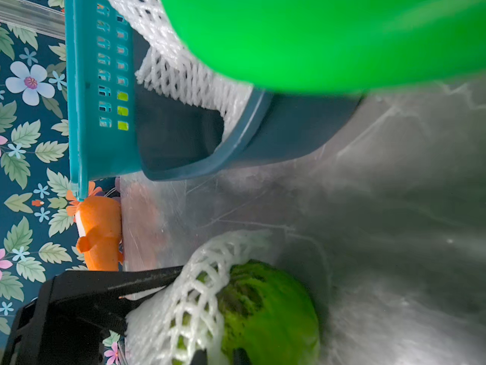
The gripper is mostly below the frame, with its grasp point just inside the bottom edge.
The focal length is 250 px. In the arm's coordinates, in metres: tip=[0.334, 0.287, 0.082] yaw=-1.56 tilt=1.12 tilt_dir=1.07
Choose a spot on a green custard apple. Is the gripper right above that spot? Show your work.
Green custard apple: pixel (273, 330)
Where the gripper would land: (220, 360)
Error right in the image ≈ 0.002 m
Error up in the image ≈ 0.007 m
Image right, in the arm's axes = (cos(yaw), sin(yaw)) = (cos(-1.56), sin(-1.56)) = (0.011, -1.000)
Image up, in the arm's axes = (-sin(yaw), cos(yaw)) = (1.000, 0.011)
Move = error right × image right + error up × image up = 0.002 × (0.011, -1.000) + 0.007 × (1.000, 0.011) = (0.007, -0.002) m
New position = tip + move = (0.334, 0.287) + (0.007, -0.002) = (0.341, 0.285) m
Distance to move = √(0.007² + (-0.002)²) = 0.007 m
Lined up (within 0.02 m)? 0.007 < 0.02, so yes
